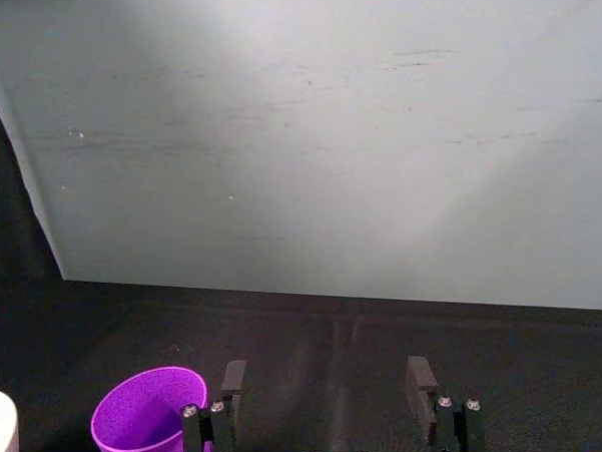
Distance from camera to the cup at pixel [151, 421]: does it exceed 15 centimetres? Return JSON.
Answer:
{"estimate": true}
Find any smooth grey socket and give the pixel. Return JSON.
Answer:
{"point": null}
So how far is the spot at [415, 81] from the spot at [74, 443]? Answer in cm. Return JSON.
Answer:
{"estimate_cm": 64.2}
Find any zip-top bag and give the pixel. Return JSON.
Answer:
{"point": null}
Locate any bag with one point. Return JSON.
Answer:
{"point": null}
